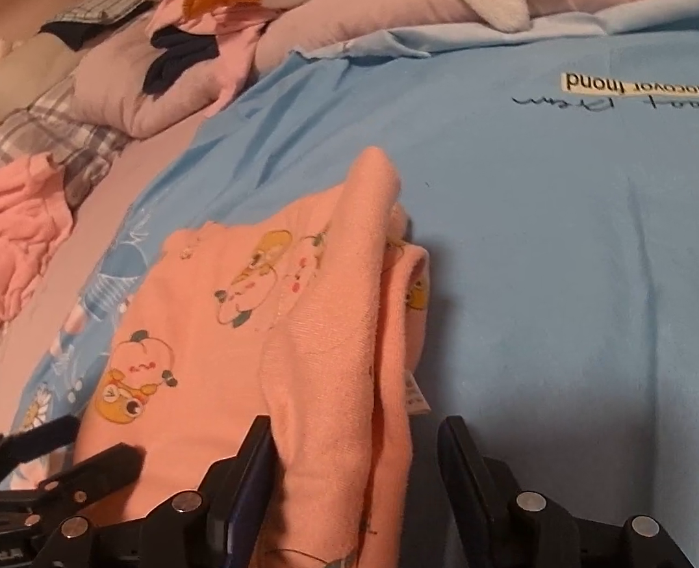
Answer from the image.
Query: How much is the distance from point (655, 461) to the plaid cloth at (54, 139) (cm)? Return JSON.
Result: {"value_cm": 97.4}
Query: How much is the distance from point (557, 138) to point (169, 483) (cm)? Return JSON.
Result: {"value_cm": 25.6}
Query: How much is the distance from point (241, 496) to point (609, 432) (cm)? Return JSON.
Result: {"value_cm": 10.7}
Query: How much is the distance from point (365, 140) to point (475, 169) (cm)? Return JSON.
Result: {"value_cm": 8.6}
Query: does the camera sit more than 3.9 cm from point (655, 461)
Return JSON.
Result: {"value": true}
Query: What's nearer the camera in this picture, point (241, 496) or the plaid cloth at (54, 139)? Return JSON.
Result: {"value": "point (241, 496)"}
